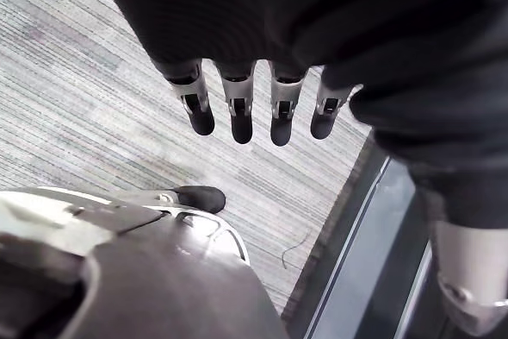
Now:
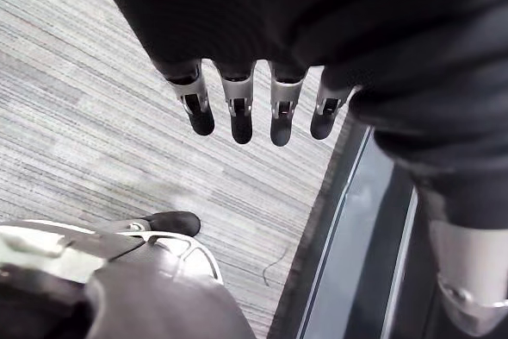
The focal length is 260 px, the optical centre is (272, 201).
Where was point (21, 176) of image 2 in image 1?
[61, 138]
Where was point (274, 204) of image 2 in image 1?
[299, 189]
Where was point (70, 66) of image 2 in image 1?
[111, 32]
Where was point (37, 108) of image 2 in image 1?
[78, 72]
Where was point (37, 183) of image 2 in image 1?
[75, 146]
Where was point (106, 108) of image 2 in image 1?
[143, 77]
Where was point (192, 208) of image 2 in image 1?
[218, 184]
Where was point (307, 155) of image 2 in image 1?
[339, 141]
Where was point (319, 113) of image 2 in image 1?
on the gripper
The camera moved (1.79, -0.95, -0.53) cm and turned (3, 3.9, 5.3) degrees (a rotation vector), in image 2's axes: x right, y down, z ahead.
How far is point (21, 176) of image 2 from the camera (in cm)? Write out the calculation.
In image 1: (61, 138)
Lens distortion: small
Corrected for the turn = (61, 138) rotated by (-3, -3.9, -5.3) degrees = (28, 170)
Parallax in x = 28 - 21 = 7 px, too small to triangulate
Depth by eye ≈ 47.9 cm
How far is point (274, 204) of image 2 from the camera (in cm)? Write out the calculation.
In image 1: (299, 189)
Lens distortion: small
Corrected for the turn = (299, 189) rotated by (-3, -3.9, -5.3) degrees = (281, 201)
Parallax in x = 281 - 274 = 7 px, too small to triangulate
Depth by eye ≈ 65.5 cm
